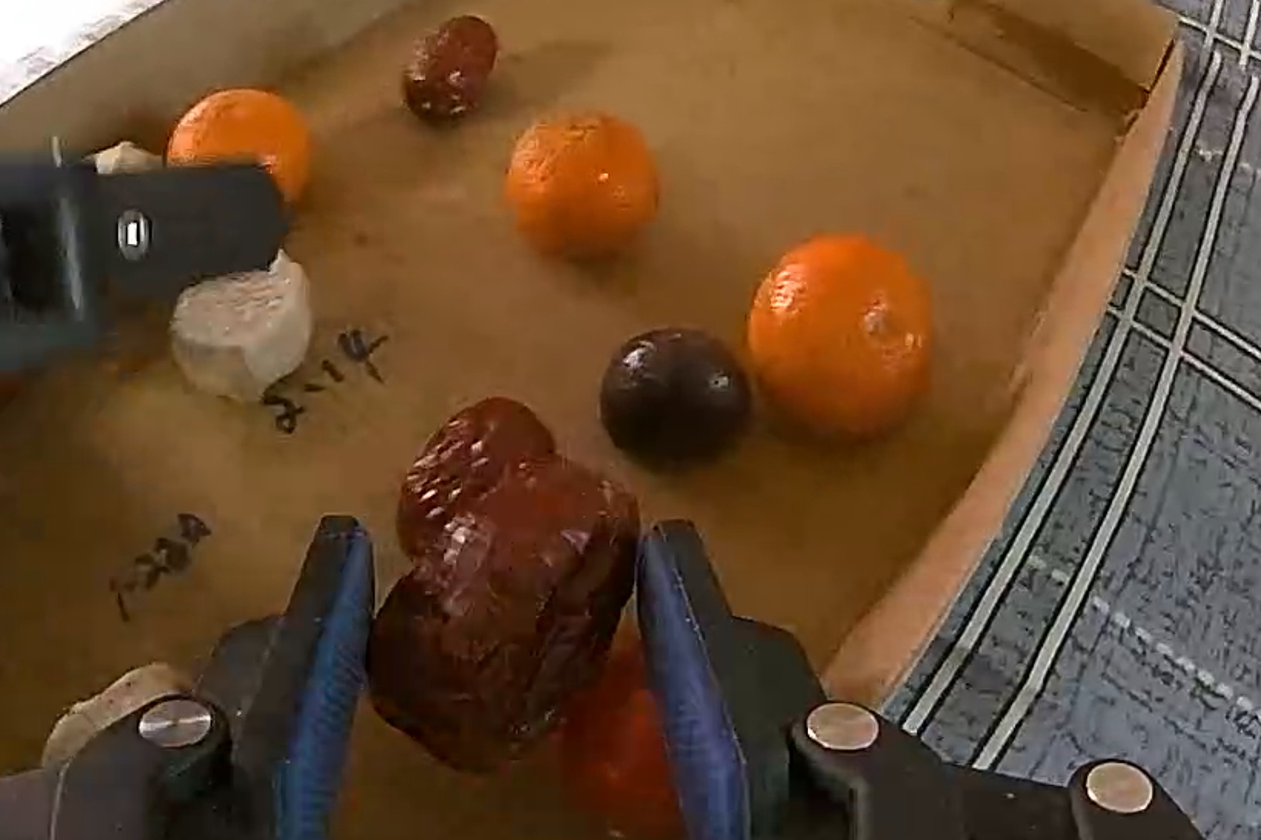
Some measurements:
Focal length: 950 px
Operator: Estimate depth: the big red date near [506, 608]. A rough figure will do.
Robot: The big red date near [506, 608] appears at a camera distance of 11 centimetres.
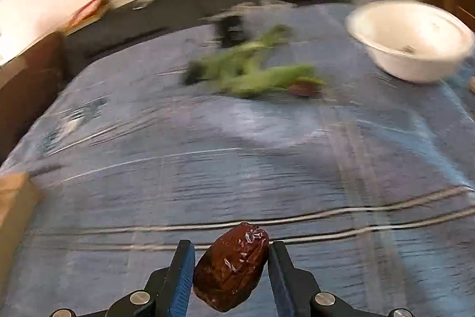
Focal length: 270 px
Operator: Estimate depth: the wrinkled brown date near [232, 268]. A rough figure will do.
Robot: The wrinkled brown date near [232, 268] appears at a camera distance of 11 centimetres.
